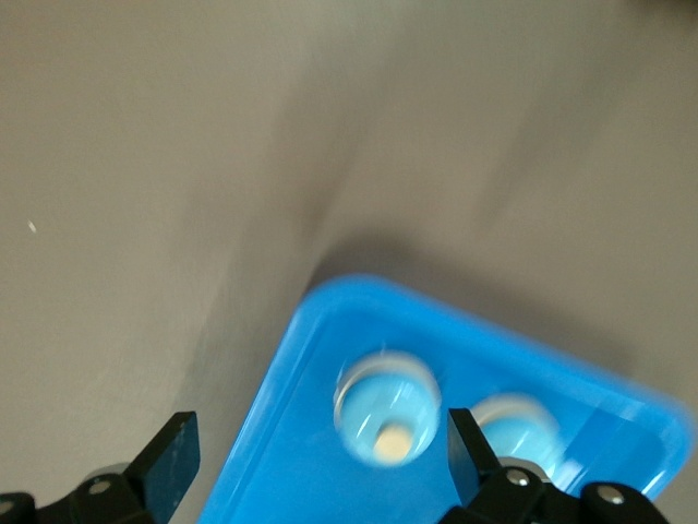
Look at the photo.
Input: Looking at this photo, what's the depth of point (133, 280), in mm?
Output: 237 millimeters
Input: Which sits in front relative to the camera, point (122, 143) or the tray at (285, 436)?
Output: Point (122, 143)
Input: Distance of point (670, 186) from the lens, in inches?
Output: 9.3 inches
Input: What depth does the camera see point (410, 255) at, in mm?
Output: 241 millimeters
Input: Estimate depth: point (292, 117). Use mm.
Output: 214 millimeters
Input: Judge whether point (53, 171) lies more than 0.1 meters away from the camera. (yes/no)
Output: Yes
